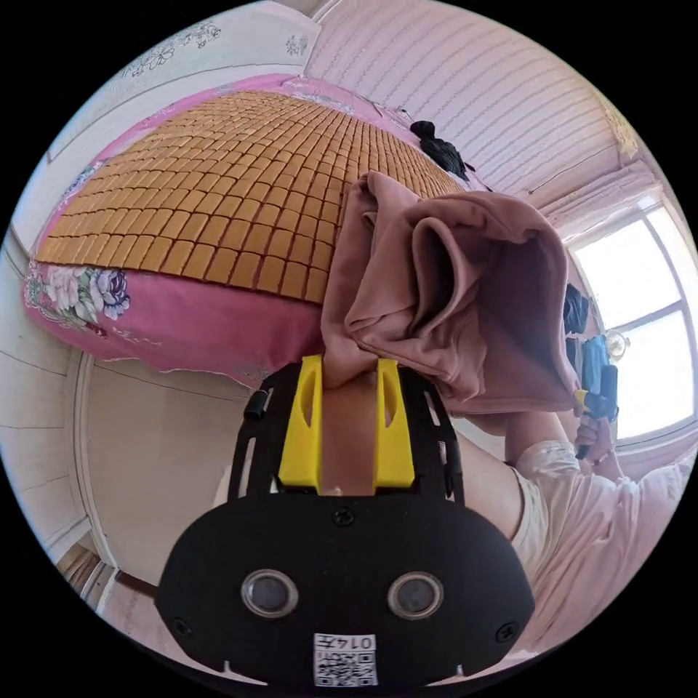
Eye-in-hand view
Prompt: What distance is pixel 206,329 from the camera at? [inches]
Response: Approximately 6.6 inches

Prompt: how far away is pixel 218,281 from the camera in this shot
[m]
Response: Approximately 0.157 metres

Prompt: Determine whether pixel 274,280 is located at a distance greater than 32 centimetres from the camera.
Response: Nope

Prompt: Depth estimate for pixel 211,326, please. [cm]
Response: Approximately 16.9 centimetres

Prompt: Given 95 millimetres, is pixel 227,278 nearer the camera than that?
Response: Nope

